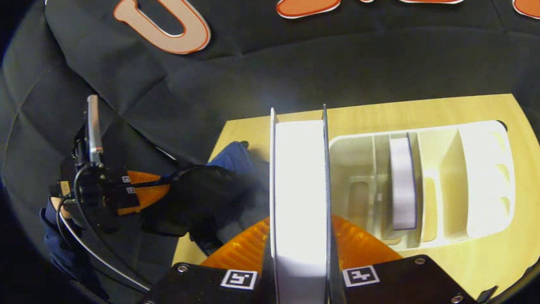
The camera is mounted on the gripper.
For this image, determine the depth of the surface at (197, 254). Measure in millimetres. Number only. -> 615
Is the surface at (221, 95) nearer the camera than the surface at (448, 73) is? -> no
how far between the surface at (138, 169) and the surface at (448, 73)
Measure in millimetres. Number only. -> 1102
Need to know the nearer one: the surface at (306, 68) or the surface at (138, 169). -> surface at (306, 68)
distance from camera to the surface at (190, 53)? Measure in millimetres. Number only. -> 440
